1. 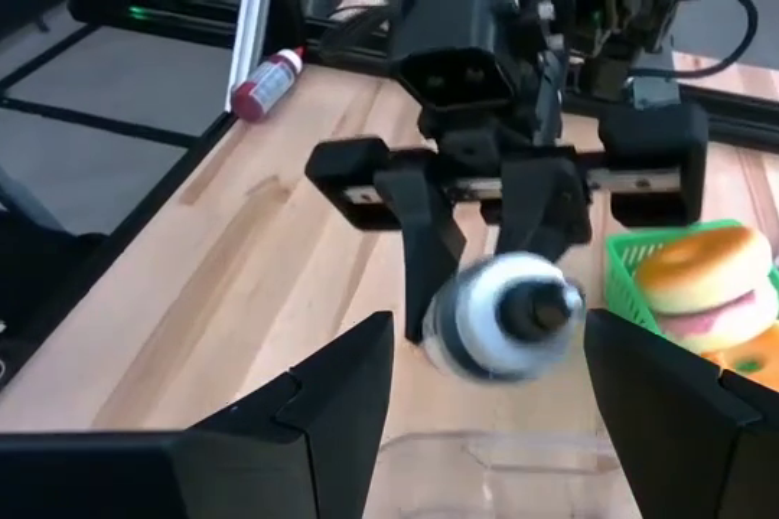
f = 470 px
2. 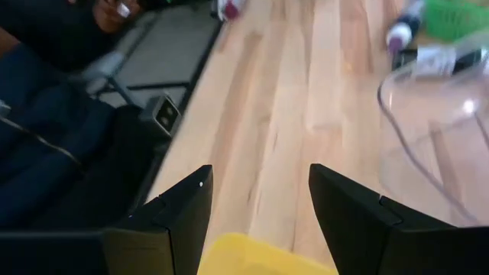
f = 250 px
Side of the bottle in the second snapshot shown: right.
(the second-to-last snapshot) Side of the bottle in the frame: left.
